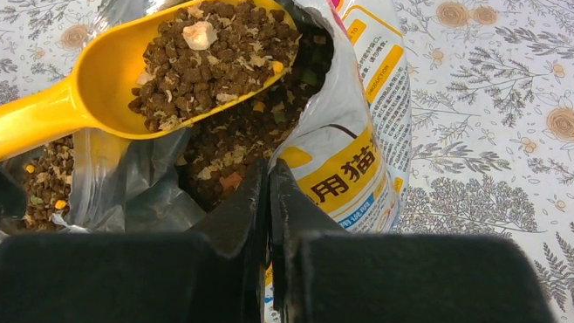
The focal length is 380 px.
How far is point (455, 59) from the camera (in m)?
0.457
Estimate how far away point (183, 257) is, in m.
0.033
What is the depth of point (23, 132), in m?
0.162
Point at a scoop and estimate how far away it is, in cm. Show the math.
Pixel: (84, 103)
Endpoints: (94, 39), (129, 137)
Size in pixels = sqrt((129 - 94)**2 + (137 - 39)**2) = 104 px
True size ~ 4.9 cm
Depth = focal length * true size / size in pixels = 380 * 4.9 / 104 = 17.9 cm
